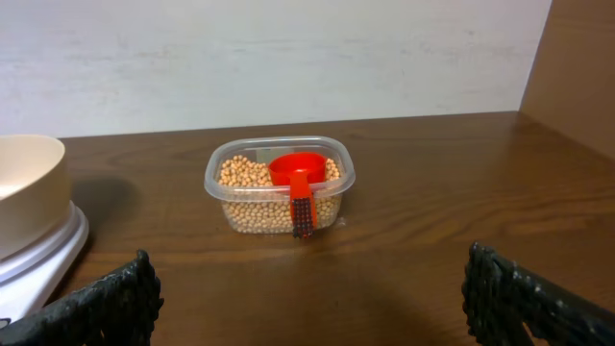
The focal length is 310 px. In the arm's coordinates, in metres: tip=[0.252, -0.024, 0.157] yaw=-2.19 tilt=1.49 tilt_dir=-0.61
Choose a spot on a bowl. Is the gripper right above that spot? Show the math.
Bowl: pixel (35, 182)
Going straight down, the gripper lands: below the image
Error right in the image: about -0.230 m
Error up in the image: about 0.155 m
Image right, in the arm's axes = (cos(yaw), sin(yaw)) = (cos(-2.19), sin(-2.19)) = (-0.580, -0.814)
Image up, in the arm's axes = (-sin(yaw), cos(yaw)) = (0.814, -0.580)
Move = error right * image right + error up * image up = -0.230 * (-0.580, -0.814) + 0.155 * (0.814, -0.580) = (0.260, 0.097) m
New position = tip + move = (0.252, -0.024) + (0.260, 0.097) = (0.512, 0.073) m
Length of the move = sqrt(0.260^2 + 0.097^2) = 0.278 m
Lined up (within 0.02 m)? 0.278 >= 0.02, so no
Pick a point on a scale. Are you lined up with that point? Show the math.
Scale: pixel (33, 269)
Going straight down, the gripper lands: below the image
Error right in the image: about -0.249 m
Error up in the image: about 0.133 m
Image right, in the arm's axes = (cos(yaw), sin(yaw)) = (cos(-2.19), sin(-2.19)) = (-0.580, -0.814)
Image up, in the arm's axes = (-sin(yaw), cos(yaw)) = (0.814, -0.580)
Move = error right * image right + error up * image up = -0.249 * (-0.580, -0.814) + 0.133 * (0.814, -0.580) = (0.253, 0.126) m
New position = tip + move = (0.252, -0.024) + (0.253, 0.126) = (0.505, 0.102) m
Length of the move = sqrt(0.253^2 + 0.126^2) = 0.283 m
Lined up (within 0.02 m)? 0.283 >= 0.02, so no
